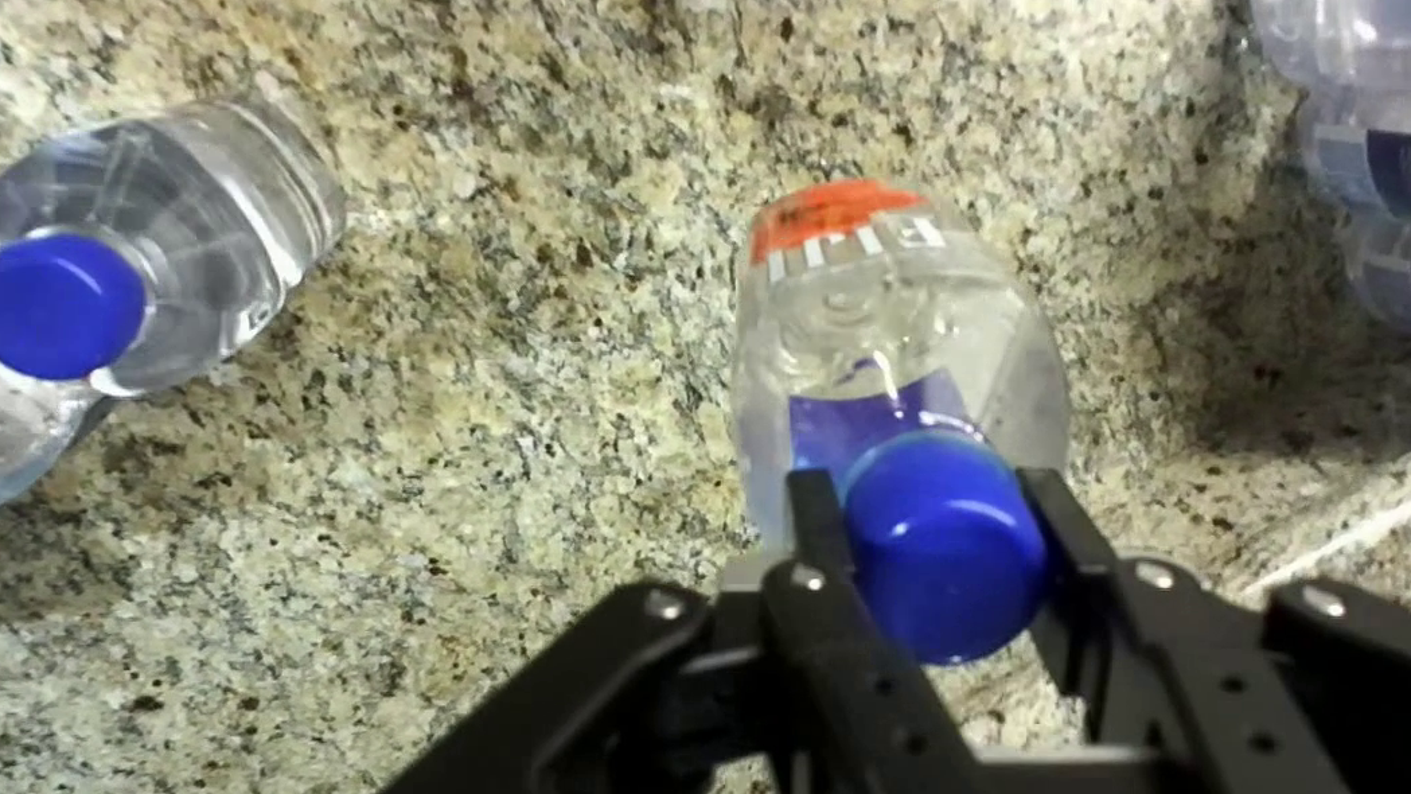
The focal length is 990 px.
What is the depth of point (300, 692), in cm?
45.3
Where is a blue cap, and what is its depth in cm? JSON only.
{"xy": [55, 300], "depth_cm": 20.9}
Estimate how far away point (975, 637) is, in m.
0.149
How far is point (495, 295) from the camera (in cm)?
40.4
